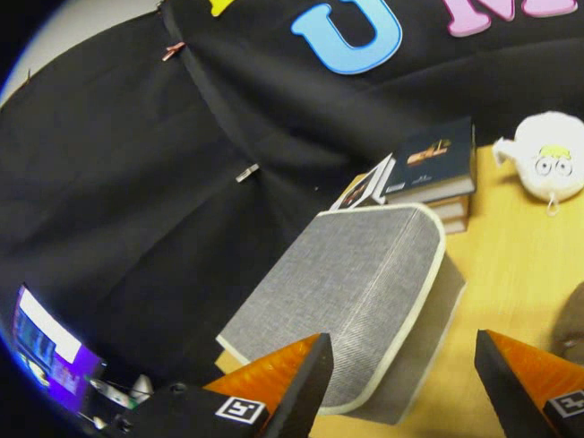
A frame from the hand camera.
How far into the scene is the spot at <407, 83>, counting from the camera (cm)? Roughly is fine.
Estimated at 70 centimetres.

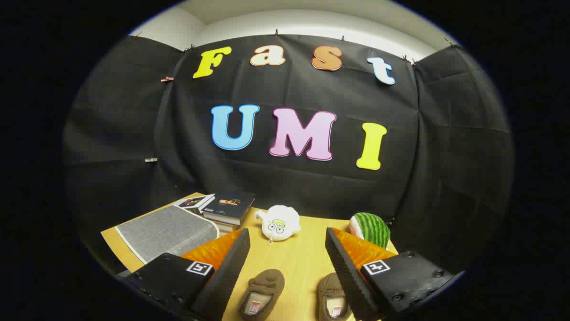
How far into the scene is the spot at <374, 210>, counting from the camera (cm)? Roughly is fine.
Estimated at 89 centimetres.

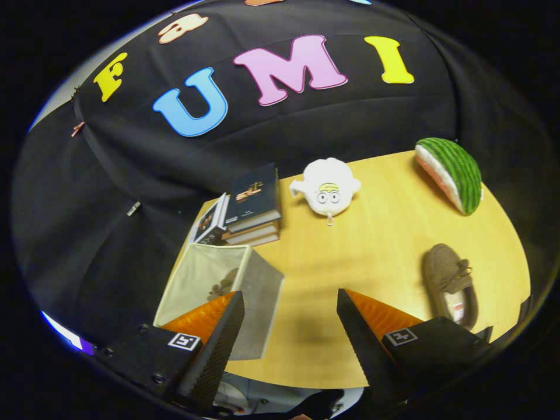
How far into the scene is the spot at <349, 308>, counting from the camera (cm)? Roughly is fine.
Estimated at 11 centimetres.

